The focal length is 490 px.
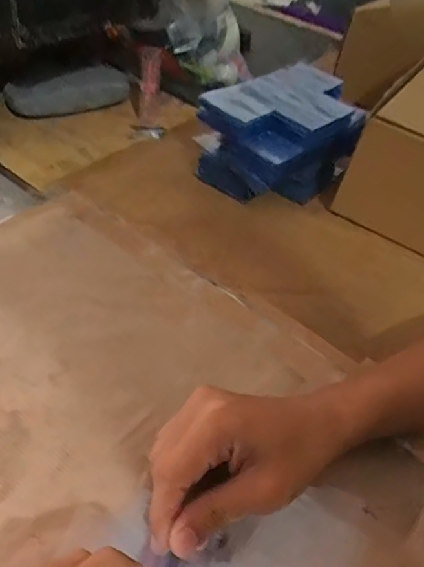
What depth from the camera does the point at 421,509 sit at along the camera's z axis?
32.1 centimetres

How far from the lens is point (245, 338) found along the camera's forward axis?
40.6 cm

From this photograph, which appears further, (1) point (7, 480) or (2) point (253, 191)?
(2) point (253, 191)

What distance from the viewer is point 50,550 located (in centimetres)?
26.1

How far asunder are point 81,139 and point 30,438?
1.375ft

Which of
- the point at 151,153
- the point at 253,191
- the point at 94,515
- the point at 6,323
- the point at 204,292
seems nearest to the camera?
the point at 94,515

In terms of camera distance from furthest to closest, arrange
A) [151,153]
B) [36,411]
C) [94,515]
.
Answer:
[151,153] > [36,411] > [94,515]

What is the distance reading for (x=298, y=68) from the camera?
600 mm

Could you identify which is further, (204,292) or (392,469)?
(204,292)

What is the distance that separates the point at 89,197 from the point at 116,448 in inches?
11.70

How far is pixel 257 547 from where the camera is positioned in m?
0.289

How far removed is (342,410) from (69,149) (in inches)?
17.93

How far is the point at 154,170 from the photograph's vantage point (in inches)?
22.84

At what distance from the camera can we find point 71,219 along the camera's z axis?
0.488 meters

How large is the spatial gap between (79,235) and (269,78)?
282 millimetres

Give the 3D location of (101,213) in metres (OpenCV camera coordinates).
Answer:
(-0.113, -0.071, 0.503)

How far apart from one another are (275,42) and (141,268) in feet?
2.676

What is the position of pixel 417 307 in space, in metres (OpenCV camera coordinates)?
(0.191, 0.024, 0.475)

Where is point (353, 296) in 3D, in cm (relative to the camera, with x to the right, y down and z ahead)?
(13.1, 1.3, 47.0)

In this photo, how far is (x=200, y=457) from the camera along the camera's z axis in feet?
0.836

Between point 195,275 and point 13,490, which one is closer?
point 13,490

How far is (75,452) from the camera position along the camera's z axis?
0.304 meters

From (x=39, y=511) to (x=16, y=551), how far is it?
0.025m
